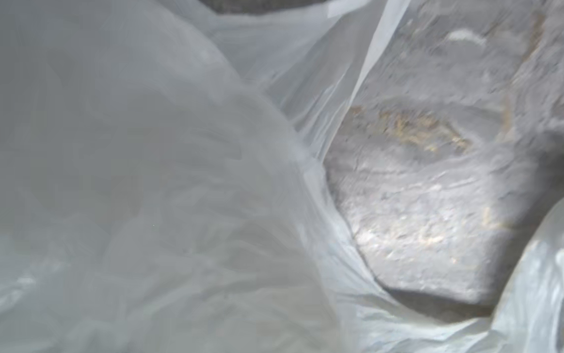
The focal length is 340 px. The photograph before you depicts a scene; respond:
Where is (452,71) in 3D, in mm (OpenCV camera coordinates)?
(70, -40, 145)

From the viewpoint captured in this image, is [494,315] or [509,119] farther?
[494,315]

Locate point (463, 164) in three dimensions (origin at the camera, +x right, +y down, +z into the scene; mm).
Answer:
(80, -5, 154)

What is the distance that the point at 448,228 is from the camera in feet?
0.53

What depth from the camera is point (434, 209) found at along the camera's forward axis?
16.0cm

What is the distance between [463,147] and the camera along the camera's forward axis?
153mm

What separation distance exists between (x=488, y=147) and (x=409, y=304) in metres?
0.08

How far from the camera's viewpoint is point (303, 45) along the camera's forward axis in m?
0.14

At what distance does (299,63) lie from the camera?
146 millimetres

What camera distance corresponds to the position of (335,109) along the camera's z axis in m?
0.15

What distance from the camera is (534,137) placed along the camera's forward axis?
0.15 metres

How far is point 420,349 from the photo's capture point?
0.18 m

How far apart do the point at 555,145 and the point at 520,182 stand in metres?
0.02

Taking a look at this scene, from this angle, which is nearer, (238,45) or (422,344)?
(238,45)

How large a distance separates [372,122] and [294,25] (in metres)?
0.05

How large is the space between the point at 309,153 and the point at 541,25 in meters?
0.10

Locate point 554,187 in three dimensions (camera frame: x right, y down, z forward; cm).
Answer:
(11.9, 0.5, 15.5)

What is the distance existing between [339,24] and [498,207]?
0.342 ft

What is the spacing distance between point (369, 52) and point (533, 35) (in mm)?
63

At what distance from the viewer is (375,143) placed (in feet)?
0.51
